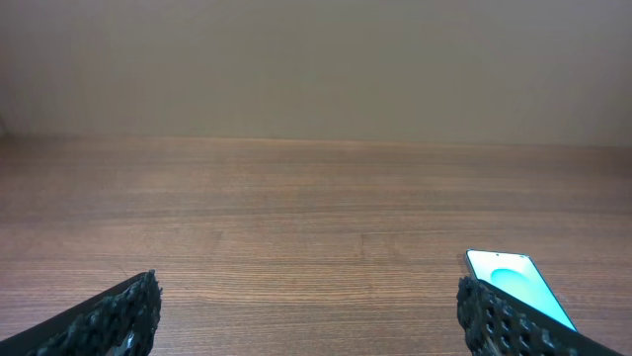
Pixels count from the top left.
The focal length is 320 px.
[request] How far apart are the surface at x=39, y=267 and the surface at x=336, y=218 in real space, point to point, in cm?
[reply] 32.2 cm
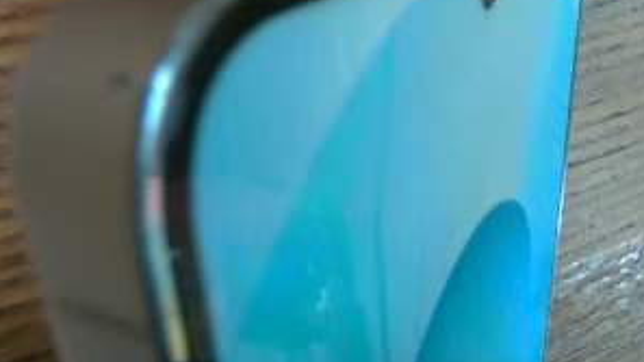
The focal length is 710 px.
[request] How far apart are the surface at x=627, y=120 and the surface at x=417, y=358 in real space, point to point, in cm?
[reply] 5.3 cm
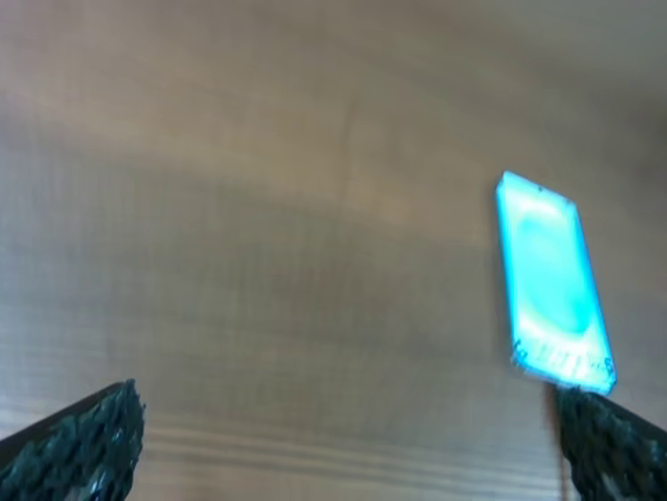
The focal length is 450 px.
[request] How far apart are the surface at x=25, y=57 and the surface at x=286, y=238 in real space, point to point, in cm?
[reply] 15.1 cm
